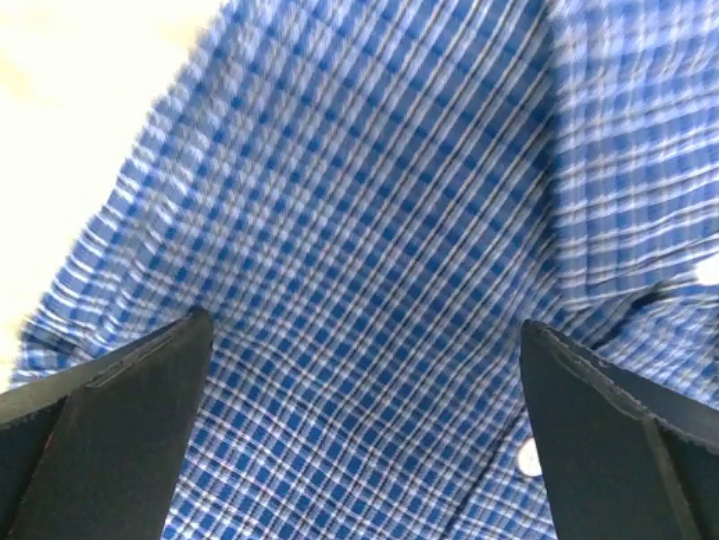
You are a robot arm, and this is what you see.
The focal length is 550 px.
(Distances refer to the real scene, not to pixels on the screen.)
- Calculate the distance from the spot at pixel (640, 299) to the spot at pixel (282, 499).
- 4.6 inches
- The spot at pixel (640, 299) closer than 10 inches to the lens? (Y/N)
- Y
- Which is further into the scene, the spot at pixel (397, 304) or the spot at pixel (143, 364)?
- the spot at pixel (397, 304)
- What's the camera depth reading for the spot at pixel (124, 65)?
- 5.7 inches
